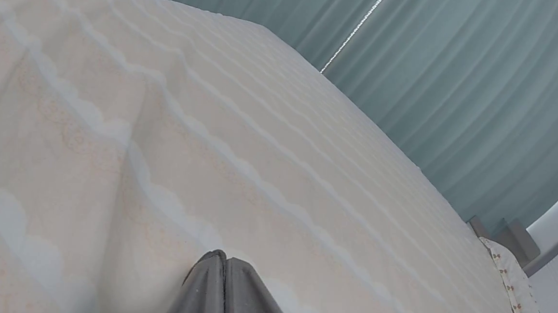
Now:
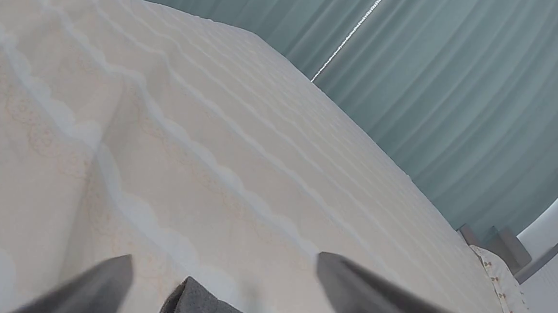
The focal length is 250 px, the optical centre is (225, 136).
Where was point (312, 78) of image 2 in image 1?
[321, 70]
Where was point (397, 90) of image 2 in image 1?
[407, 81]
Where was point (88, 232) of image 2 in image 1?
[124, 221]
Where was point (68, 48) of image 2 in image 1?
[90, 49]
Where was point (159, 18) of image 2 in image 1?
[171, 15]
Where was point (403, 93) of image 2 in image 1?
[413, 84]
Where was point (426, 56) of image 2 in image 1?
[435, 47]
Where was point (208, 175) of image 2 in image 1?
[227, 167]
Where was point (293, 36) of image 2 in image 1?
[302, 29]
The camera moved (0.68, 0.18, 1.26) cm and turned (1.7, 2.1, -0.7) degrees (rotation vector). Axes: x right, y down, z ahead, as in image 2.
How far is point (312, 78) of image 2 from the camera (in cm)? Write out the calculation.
Same point in image 1: (321, 70)
Lens distortion: too large to triangulate
Depth by eye ≈ 126.2 cm
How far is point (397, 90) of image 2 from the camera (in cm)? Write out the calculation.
Same point in image 1: (407, 81)
Lens distortion: too large to triangulate
Depth by eye ≈ 109.1 cm
